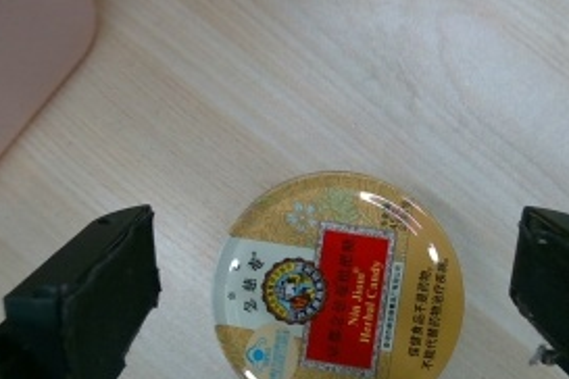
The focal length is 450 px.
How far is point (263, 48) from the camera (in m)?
0.152
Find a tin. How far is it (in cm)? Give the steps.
Pixel: (338, 296)
Endpoints: (213, 298), (463, 298)
Size in pixels = 463 − 213 = 250 px
Real size ≈ 6.9 cm
Distance from the camera = focal length × real size ÷ size in pixels = 450 × 6.9 ÷ 250 = 12.4 cm
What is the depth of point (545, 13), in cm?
14.6
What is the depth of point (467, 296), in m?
0.145
